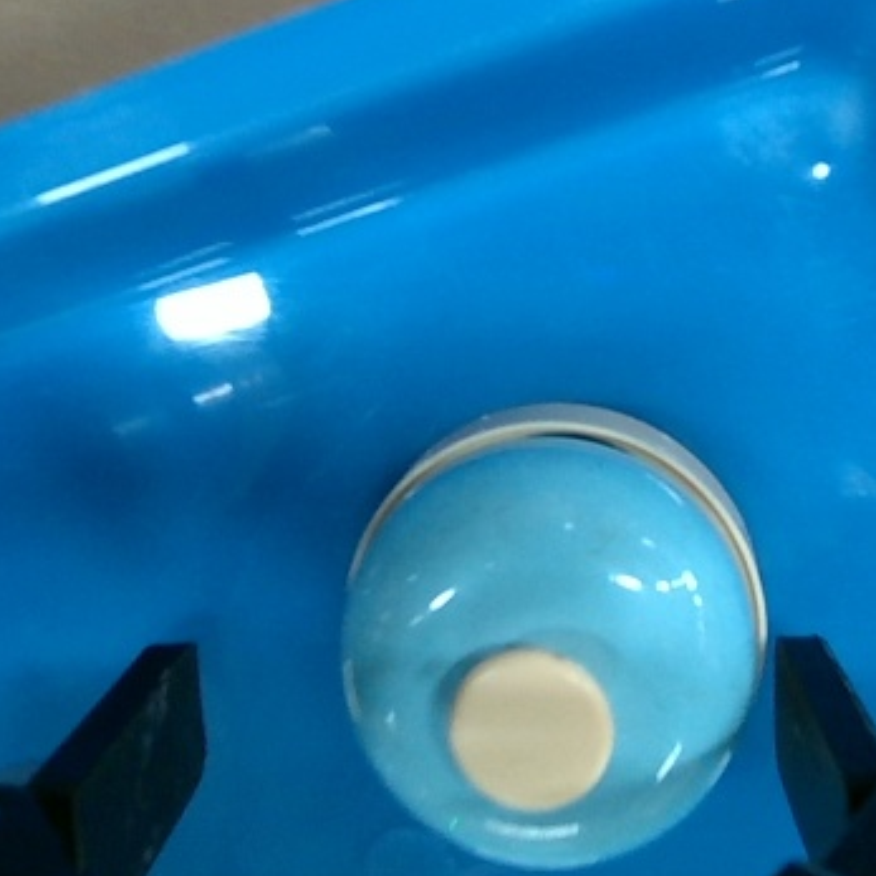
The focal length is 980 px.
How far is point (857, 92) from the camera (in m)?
0.15
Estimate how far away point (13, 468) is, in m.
0.17
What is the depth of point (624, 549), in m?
0.13
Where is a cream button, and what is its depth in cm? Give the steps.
Position in the image: (531, 715)
Edge pixels: (455, 705), (609, 756)
Size in pixels = sqrt((609 - 455)^2 + (756 - 705)^2) = 162 px
True size ≈ 2.0 cm
Distance = focal length * true size / size in pixels = 980 * 2.0 / 162 = 12.1 cm
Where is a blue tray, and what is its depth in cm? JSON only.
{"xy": [783, 157], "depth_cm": 15.2}
